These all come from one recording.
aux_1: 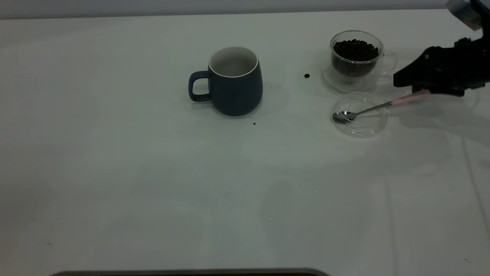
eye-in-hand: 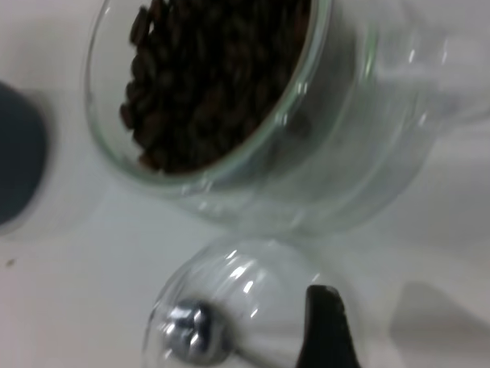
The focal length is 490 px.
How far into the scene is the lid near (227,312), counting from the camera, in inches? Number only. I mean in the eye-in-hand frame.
8.3
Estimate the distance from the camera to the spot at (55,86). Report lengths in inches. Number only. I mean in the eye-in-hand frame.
11.9
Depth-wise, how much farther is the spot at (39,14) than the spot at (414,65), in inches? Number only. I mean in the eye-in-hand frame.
5.8
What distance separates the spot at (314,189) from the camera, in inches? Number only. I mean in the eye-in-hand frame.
7.7
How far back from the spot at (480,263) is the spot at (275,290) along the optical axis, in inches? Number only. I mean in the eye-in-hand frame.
1.4
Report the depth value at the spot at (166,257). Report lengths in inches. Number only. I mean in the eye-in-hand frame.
9.1
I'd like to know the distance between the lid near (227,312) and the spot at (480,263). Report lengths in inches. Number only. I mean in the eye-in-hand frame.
4.0
